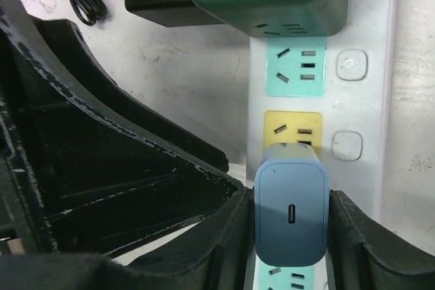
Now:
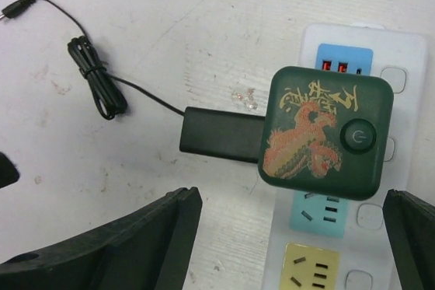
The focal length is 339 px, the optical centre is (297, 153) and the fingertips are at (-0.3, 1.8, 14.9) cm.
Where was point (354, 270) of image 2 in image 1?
[340, 130]
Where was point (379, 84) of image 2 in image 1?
out of view
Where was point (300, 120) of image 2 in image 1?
out of view
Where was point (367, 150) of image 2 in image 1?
out of view
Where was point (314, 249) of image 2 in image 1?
[295, 113]
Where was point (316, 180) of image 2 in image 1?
out of view
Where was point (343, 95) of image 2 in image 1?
out of view
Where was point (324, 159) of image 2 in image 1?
out of view
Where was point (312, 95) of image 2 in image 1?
out of view
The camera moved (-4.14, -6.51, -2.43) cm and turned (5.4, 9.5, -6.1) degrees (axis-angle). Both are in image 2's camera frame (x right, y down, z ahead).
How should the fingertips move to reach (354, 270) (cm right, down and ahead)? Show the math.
In image 1: (340, 130)
Lens distortion: small
Corrected for the turn = (340, 130) rotated by (-5.4, -9.5, 6.1) degrees = (284, 164)
Shift in y = 164 − 270 = -106 px
Pixels from centre = 164 − 153 = 11 px
Depth = (focal length × move down − pixels from centre × move ahead) ÷ shift = (339 × (-6.51) − 11 × (-2.43)) ÷ (-106) = (-2206.89 − (-26.73)) ÷ (-106) = -2180.16 ÷ (-106) = 20.6 cm
Right of the camera = (x − centre x) × depth ÷ focal length = (354 − 297) × 20.6 ÷ 339 = 3.5 cm
Down from the camera = (y − centre y) × depth ÷ focal length = (270 − 153) × 20.6 ÷ 339 = 7.1 cm
From the fingertips = (right, down, depth) − fingertips = (3.5, 7.1, 20.6) − (-0.3, 1.8, 14.9) = (3.8, 5.3, 5.7) cm
Between the fingers? no
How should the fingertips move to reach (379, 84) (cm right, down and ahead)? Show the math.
In image 1: out of view, so can't triangulate
Depth ≈ 14.8 cm
Right of the camera = (x − centre x) × depth ÷ focal length = (379 − 297) × 14.8 ÷ 339 = 3.6 cm
Down from the camera = (y − centre y) × depth ÷ focal length = (84 − 153) × 14.8 ÷ 339 = -3.0 cm
From the fingertips = (right, down, depth) − fingertips = (3.6, -3.0, 14.8) − (-0.3, 1.8, 14.9) = (3.9, -4.8, -0.1) cm
Between the fingers? no
